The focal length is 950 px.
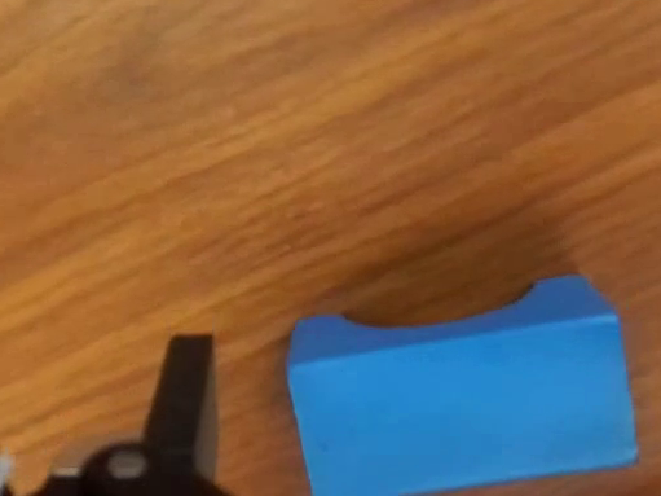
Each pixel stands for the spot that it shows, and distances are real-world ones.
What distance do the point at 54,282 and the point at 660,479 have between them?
0.462 ft

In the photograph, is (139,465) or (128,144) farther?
(128,144)

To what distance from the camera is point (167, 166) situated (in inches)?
7.97

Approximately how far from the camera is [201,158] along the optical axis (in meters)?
0.202

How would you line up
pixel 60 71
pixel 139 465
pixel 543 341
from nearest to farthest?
1. pixel 139 465
2. pixel 543 341
3. pixel 60 71

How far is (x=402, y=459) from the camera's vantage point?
0.183m

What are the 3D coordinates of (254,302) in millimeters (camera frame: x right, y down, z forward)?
(-17, 12, 208)

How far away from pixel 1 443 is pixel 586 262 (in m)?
0.138

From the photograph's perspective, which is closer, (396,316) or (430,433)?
(430,433)

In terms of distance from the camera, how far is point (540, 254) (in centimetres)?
20.2

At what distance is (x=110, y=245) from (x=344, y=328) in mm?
55

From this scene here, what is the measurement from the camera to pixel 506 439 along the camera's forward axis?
0.181 meters

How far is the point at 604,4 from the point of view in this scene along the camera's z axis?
0.626 feet

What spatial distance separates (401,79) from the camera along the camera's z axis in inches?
7.72

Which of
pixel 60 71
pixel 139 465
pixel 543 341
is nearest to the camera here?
pixel 139 465

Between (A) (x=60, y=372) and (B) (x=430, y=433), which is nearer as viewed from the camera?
(B) (x=430, y=433)

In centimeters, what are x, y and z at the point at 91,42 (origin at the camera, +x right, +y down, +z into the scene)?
(-5.0, -4.3, 19.8)

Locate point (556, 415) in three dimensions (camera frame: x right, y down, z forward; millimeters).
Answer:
(42, 31, 179)

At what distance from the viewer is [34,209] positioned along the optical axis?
206 millimetres

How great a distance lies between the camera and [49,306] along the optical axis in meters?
0.210

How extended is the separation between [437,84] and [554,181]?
32mm

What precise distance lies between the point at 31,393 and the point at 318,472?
0.240 feet

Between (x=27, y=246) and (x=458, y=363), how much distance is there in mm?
98
